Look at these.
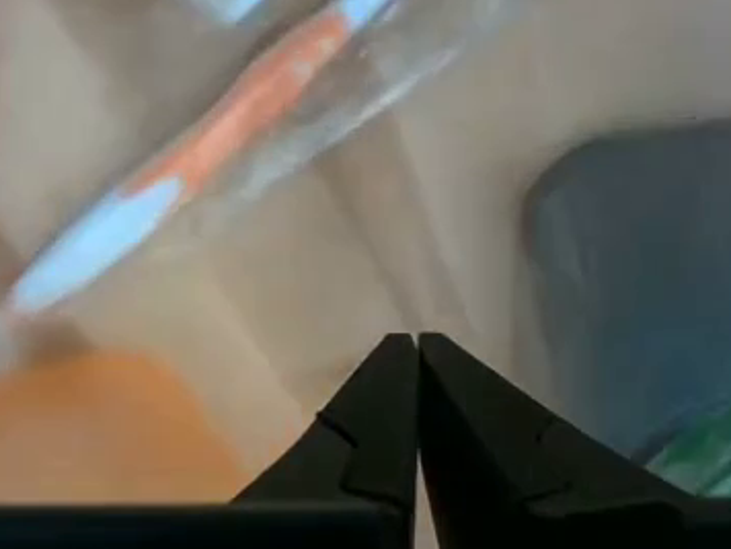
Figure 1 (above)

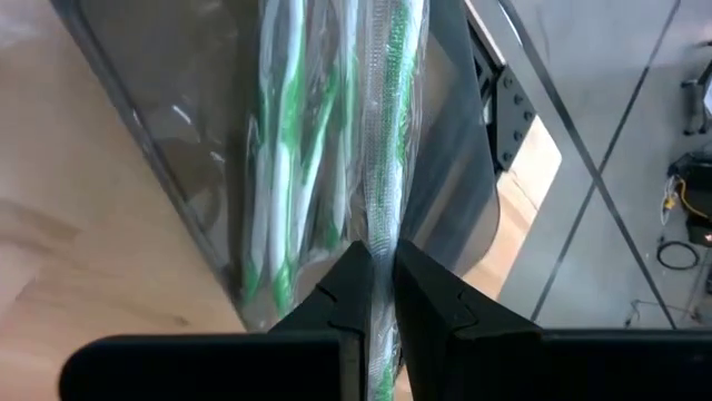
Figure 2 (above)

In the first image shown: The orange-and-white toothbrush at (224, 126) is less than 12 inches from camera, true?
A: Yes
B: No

A

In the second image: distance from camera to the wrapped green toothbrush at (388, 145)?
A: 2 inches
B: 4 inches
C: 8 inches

B

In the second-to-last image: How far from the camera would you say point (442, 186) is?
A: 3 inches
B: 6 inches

B

